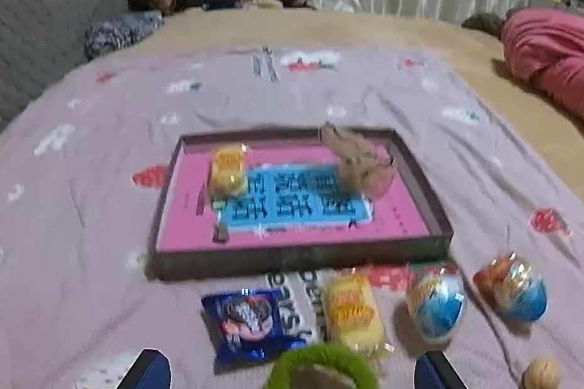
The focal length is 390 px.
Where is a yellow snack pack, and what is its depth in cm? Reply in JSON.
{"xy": [349, 302], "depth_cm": 30.9}
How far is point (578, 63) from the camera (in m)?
0.659
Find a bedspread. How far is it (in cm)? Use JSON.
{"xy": [16, 307], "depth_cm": 31.2}
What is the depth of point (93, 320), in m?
0.315
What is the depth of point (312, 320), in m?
0.332
